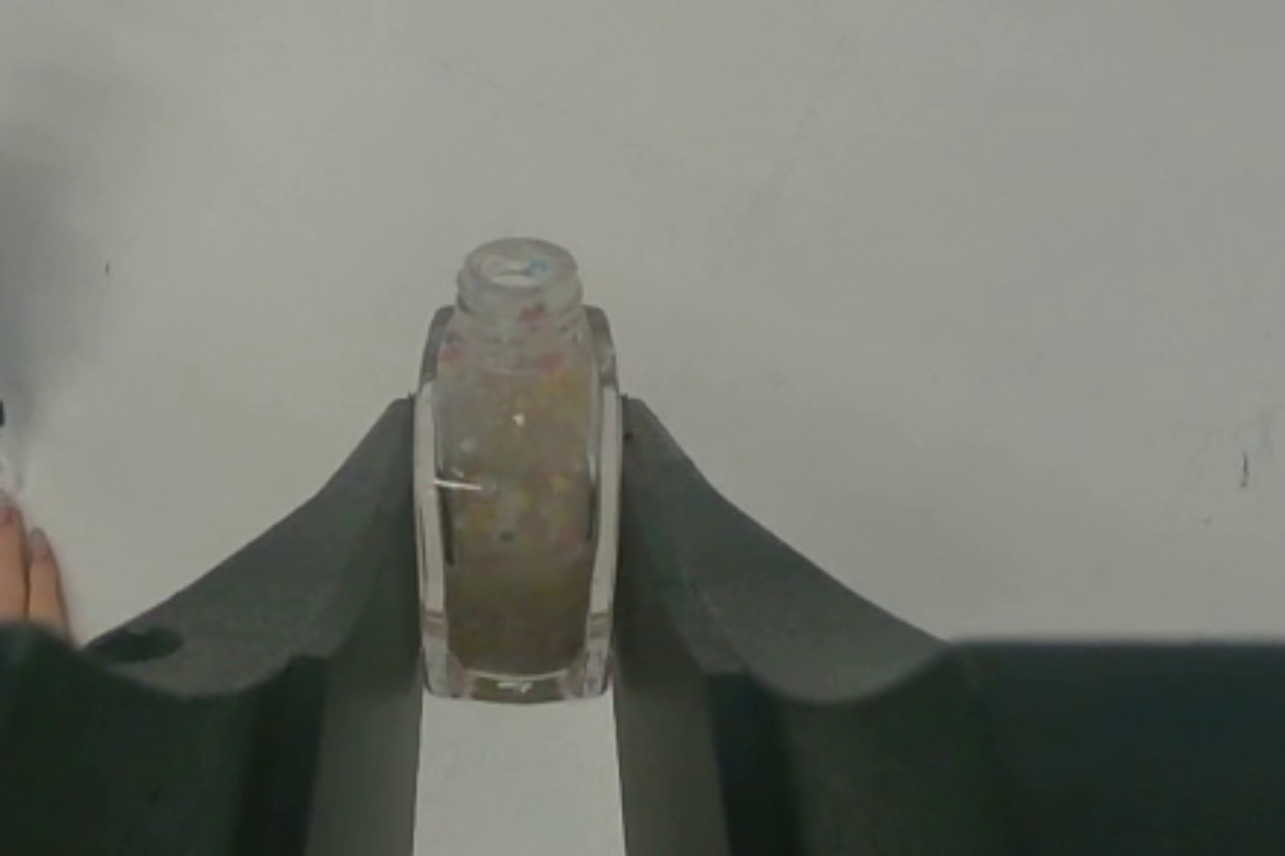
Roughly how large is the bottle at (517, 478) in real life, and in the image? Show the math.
Real size ≈ 4.8 cm
Endpoints: (517, 238), (517, 702)
Size in pixels = 702 − 238 = 464 px
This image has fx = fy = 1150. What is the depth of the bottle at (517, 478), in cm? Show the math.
Distance = focal length × real size ÷ size in pixels = 1150 × 4.8 ÷ 464 = 11.9 cm
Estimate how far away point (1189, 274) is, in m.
0.463
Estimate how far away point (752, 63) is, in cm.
54.1
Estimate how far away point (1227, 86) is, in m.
0.480
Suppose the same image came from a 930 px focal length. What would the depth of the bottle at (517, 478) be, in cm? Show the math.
Distance = focal length × real size ÷ size in pixels = 930 × 4.8 ÷ 464 = 9.6 cm
